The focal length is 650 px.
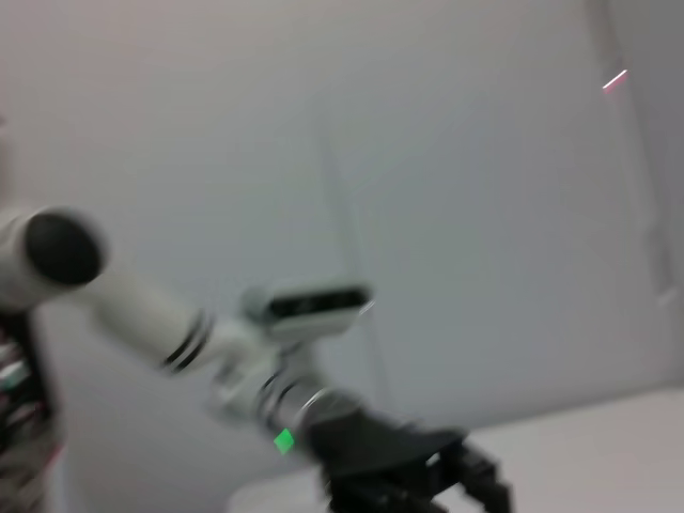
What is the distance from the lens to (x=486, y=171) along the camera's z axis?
35.75 inches

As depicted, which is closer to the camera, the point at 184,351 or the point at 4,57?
the point at 184,351

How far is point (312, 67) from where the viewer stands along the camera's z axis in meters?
0.874

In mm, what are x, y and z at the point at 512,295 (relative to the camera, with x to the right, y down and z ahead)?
(231, 53, 920)

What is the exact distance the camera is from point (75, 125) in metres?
0.849

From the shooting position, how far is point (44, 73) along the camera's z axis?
0.845 m

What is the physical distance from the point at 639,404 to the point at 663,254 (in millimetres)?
214

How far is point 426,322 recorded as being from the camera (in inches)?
35.77

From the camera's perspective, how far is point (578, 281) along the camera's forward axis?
92.7 cm

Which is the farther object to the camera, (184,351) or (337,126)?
(337,126)

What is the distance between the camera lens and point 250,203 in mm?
874

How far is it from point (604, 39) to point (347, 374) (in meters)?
0.580

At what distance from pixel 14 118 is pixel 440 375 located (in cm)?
66.3

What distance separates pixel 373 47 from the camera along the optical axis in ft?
2.886

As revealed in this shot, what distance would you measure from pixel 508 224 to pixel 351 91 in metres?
0.288

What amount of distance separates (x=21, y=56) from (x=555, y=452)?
2.763ft

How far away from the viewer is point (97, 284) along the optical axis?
0.496 m

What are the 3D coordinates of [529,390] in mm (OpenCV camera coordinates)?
(257, 189, 927)

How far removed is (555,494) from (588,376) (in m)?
0.282

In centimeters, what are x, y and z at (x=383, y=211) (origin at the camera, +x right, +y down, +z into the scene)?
(4.7, -6.5, 89.4)

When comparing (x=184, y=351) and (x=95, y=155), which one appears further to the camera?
(x=95, y=155)
